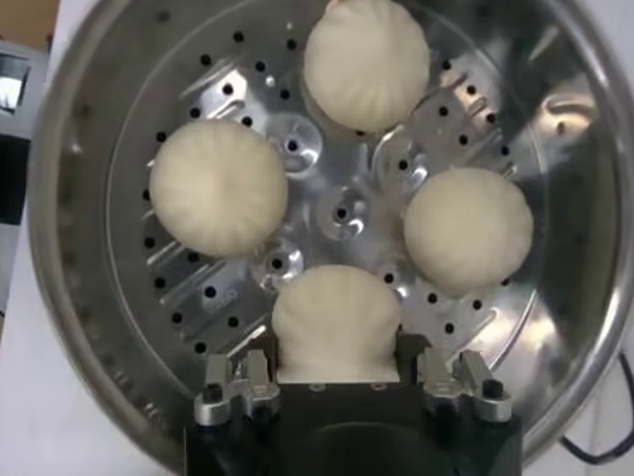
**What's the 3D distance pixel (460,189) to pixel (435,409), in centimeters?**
roughly 13.4 centimeters

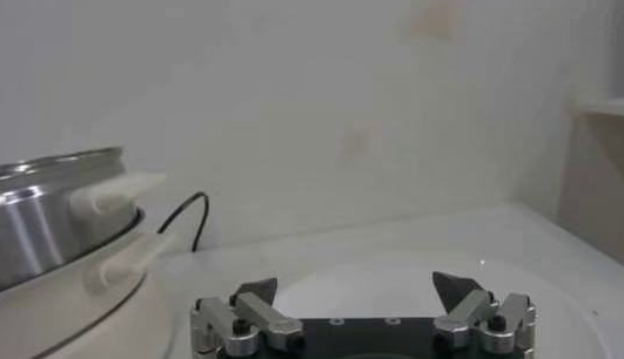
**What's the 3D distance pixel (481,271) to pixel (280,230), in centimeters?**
roughly 36.9 centimeters

